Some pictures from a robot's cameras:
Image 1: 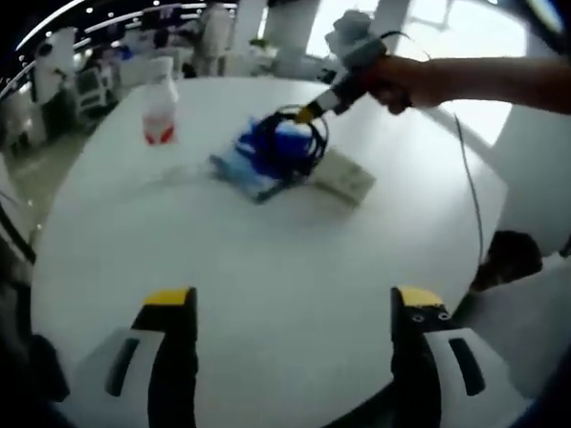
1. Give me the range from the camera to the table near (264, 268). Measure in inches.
8.1
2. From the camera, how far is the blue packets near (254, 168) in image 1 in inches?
11.6
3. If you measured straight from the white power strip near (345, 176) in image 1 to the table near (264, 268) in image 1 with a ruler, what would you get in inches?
6.8
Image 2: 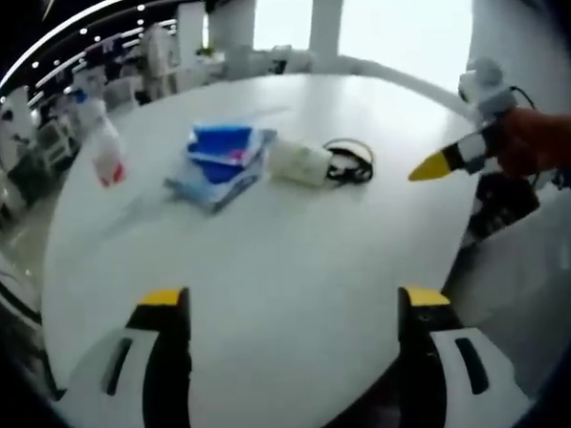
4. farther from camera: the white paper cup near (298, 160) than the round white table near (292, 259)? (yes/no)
Yes.
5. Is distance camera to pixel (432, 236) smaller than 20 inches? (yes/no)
Yes.
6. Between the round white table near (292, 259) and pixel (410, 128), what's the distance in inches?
24.9
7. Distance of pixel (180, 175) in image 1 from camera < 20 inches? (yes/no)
Yes.
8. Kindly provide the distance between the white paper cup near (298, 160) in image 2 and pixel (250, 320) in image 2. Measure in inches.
8.2
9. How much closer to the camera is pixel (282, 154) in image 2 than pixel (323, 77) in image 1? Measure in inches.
68.8
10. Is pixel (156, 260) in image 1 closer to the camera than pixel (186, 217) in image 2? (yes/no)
Yes.
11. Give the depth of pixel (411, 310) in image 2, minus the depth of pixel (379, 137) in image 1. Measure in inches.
-19.2
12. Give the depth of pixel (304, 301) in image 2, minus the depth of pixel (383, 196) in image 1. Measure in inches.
-6.0
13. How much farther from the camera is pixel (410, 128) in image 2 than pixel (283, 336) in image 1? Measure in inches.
15.4
